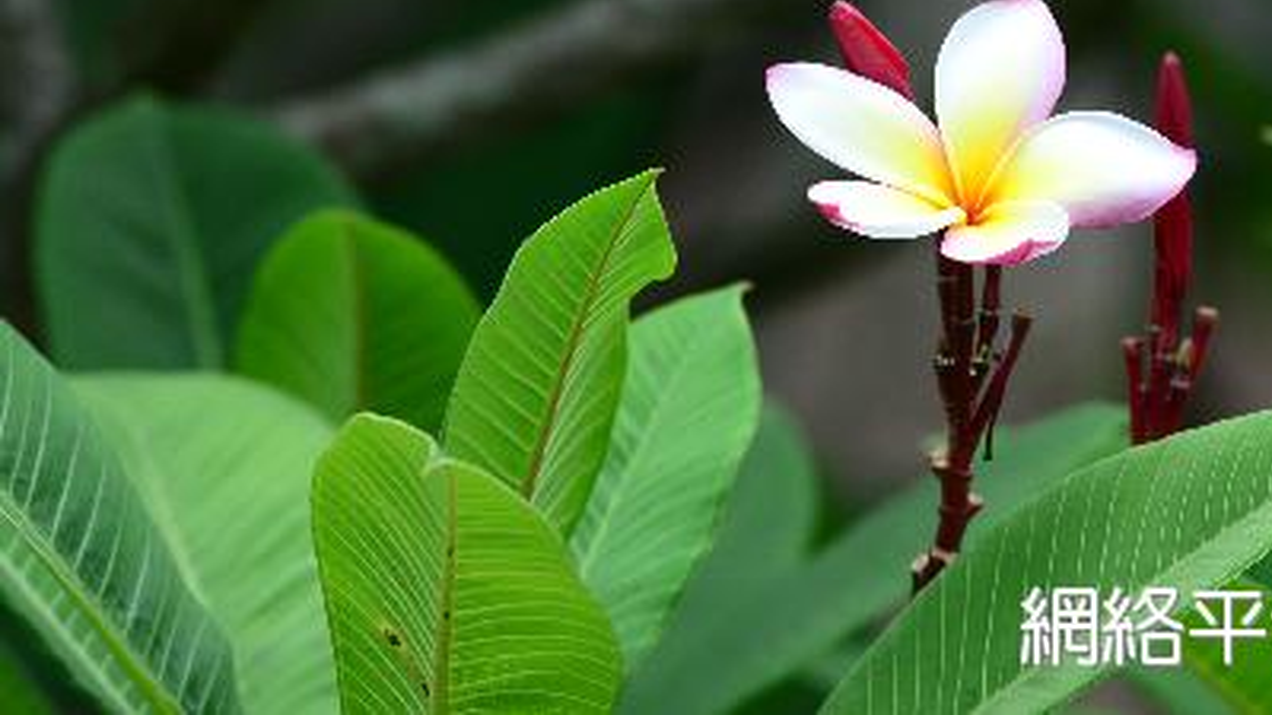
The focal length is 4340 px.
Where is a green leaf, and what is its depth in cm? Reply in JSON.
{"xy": [669, 462], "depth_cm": 82.1}
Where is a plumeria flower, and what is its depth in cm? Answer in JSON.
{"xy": [977, 144], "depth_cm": 69.6}
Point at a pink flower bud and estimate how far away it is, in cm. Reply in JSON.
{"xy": [1171, 211], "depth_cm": 71.6}
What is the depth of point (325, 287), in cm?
91.1
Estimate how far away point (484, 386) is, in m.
0.72
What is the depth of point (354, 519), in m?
0.69
